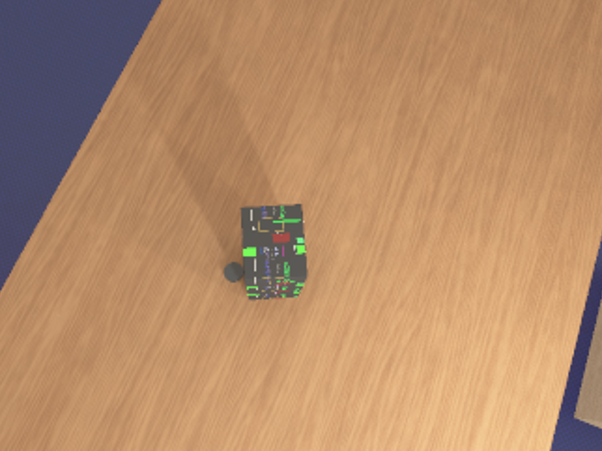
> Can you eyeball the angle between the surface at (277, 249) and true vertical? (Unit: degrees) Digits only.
90
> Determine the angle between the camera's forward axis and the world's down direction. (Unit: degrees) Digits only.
15
